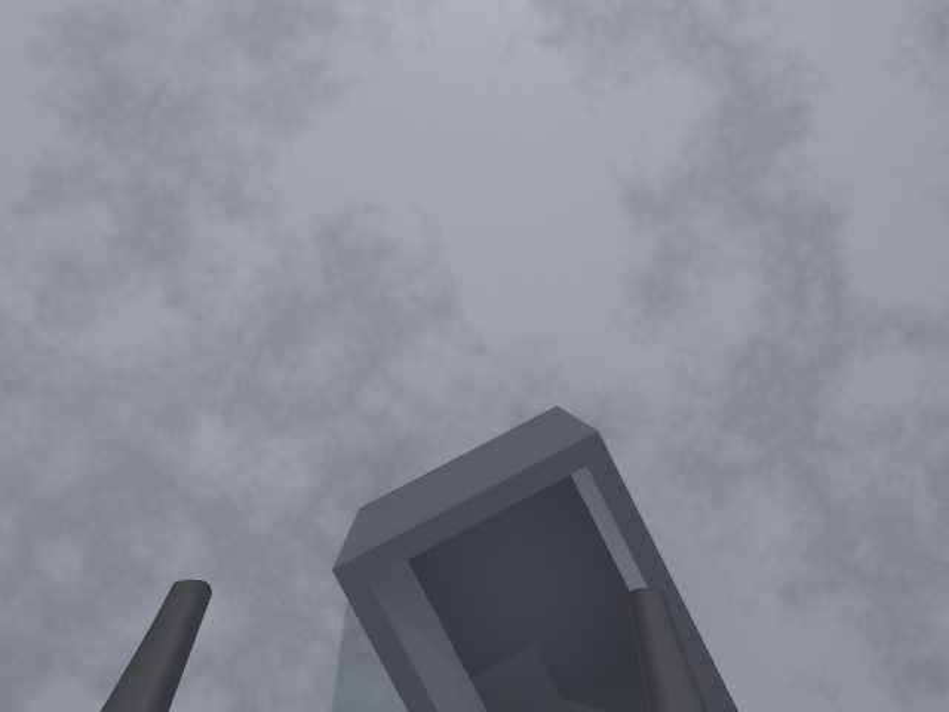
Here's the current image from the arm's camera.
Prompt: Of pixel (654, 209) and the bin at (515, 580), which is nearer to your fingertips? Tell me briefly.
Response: The bin is the nearer one.

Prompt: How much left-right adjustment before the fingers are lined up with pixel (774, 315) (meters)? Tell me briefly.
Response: I'd say 0.117 m to the right.

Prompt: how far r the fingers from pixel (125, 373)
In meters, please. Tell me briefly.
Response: My estimate: 0.148 m.

